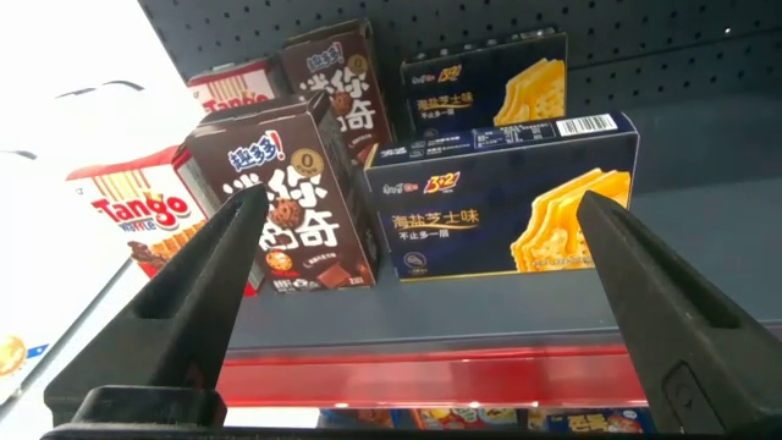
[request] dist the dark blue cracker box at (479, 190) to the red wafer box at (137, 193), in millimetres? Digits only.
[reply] 234
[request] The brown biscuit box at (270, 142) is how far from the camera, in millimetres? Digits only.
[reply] 243
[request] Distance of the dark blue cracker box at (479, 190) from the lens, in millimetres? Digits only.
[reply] 253
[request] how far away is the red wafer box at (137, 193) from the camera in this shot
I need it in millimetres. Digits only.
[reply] 279
